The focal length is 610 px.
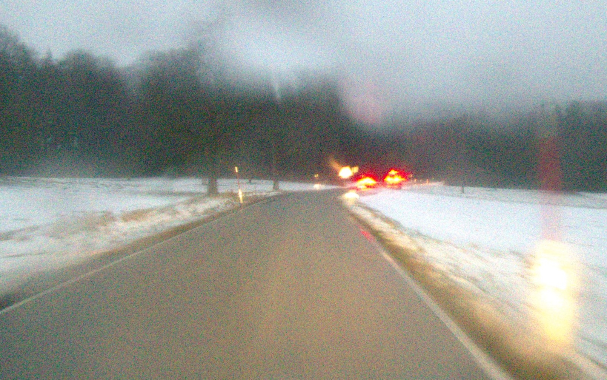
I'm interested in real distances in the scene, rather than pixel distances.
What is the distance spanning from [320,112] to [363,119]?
13.0 ft

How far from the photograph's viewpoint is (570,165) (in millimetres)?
6008

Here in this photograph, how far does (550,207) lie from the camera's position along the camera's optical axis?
6.04 m

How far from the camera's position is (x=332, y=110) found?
2222 inches

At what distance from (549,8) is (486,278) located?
630 centimetres

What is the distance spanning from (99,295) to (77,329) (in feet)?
5.96

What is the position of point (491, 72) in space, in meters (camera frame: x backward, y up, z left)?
(-6.22, 1.15, -1.94)

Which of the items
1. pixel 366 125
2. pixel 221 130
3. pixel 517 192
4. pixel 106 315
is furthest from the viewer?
pixel 366 125

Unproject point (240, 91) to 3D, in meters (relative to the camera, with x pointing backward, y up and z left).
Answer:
(-42.48, 6.49, 4.41)

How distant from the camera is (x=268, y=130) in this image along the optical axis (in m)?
76.2

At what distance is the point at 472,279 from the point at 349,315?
13.1 feet

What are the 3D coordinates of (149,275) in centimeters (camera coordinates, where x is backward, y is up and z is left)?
(-972, -128, 242)

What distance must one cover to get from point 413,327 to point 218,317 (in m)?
2.16

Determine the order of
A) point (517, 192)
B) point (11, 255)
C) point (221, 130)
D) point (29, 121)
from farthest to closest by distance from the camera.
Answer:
point (29, 121) > point (221, 130) > point (11, 255) > point (517, 192)

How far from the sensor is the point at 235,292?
8.37 m

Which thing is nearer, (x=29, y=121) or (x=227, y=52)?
(x=227, y=52)

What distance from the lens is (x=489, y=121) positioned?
6.30 metres

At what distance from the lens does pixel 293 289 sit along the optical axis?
8498 millimetres

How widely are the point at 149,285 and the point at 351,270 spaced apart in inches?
131

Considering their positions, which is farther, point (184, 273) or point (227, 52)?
point (227, 52)

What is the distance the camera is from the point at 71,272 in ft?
33.9

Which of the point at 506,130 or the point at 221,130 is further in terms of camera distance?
the point at 221,130

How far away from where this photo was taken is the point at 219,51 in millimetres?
42665
